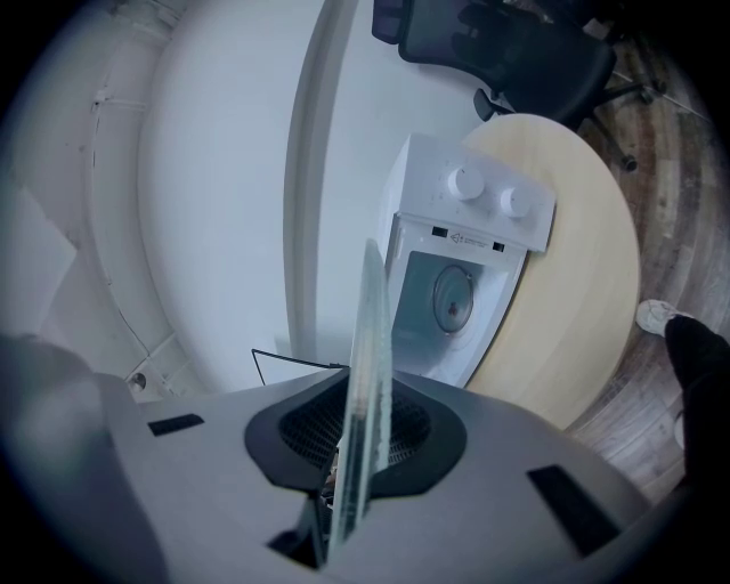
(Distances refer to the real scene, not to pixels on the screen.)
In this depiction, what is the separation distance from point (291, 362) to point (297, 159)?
120.1 centimetres

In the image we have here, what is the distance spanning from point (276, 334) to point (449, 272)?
116.8 centimetres

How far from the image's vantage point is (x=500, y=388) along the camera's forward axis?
24.6 cm

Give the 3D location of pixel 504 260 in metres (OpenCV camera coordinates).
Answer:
(0.222, -0.044, 0.228)

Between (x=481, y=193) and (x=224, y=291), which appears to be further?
(x=224, y=291)

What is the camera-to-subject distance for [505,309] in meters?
0.275

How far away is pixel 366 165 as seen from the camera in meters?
0.767

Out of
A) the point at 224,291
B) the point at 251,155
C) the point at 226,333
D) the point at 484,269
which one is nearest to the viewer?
the point at 484,269

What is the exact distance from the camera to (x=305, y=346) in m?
1.348

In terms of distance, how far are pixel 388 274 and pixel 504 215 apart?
17.4 cm

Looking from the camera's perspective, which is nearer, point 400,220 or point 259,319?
point 400,220

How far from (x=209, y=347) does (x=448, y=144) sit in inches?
82.59

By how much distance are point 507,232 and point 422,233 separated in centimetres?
11.5

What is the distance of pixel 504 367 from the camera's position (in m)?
0.250

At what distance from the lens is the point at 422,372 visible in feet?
1.319

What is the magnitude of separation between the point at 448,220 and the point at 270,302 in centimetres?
109.0

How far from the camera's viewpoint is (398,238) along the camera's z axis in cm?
22.2

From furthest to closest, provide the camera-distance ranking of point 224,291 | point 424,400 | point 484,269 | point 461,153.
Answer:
point 224,291
point 484,269
point 461,153
point 424,400

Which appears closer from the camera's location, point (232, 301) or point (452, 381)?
point (452, 381)

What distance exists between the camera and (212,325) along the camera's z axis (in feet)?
3.755

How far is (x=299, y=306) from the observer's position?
1.166m

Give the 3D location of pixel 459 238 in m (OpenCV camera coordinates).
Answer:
(0.132, -0.069, 0.219)

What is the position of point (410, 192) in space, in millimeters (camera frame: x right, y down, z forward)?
(49, -105, 171)
